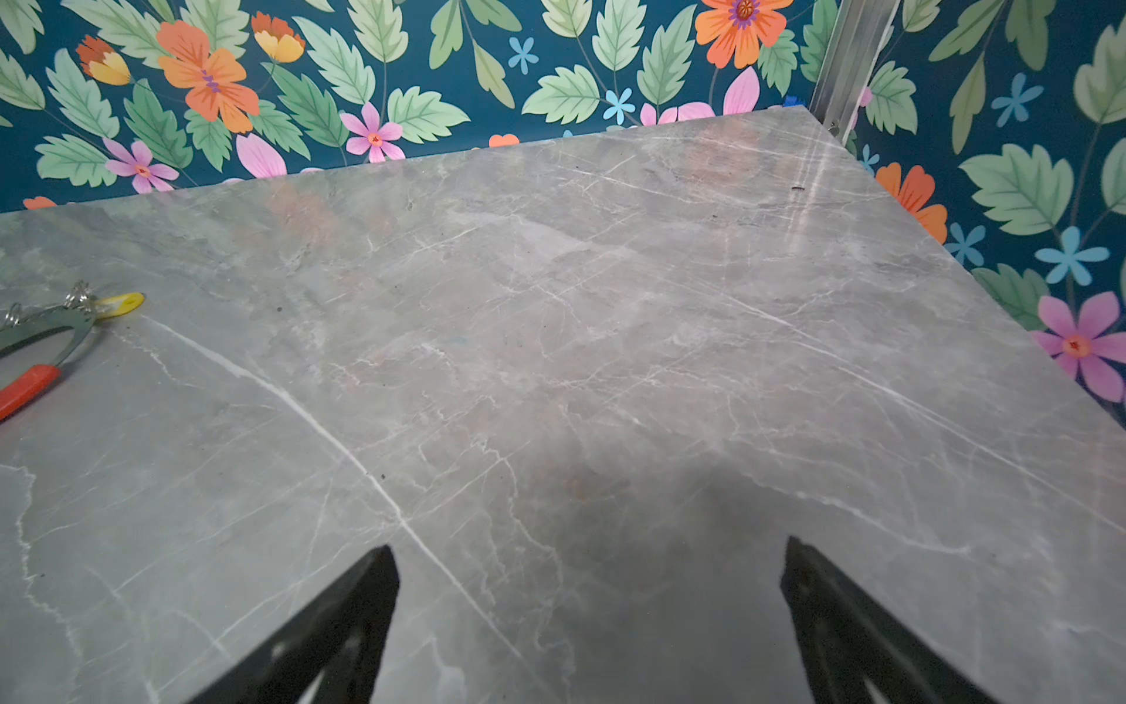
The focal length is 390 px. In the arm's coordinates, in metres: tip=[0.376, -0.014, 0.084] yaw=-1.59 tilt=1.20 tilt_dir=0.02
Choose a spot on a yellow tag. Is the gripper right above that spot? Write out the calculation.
Yellow tag: pixel (123, 304)
Spot straight below the gripper: (605, 621)
Gap right in the image ≈ -0.340 m
Gap up in the image ≈ 0.186 m
Image right, in the arm's axes = (cos(yaw), sin(yaw)) = (cos(-1.59), sin(-1.59)) = (-0.019, -1.000)
Image up, in the arm's axes = (-sin(yaw), cos(yaw)) = (1.000, -0.019)
Move = gap right · image right + gap up · image up = -0.340 · (-0.019, -1.000) + 0.186 · (1.000, -0.019) = (0.192, 0.336) m
New position = tip + move = (0.376, -0.014) + (0.192, 0.336) = (0.568, 0.322) m
Distance to move = √(0.192² + 0.336²) = 0.387 m
Lined up (within 0.02 m)? 0.387 ≥ 0.02, so no
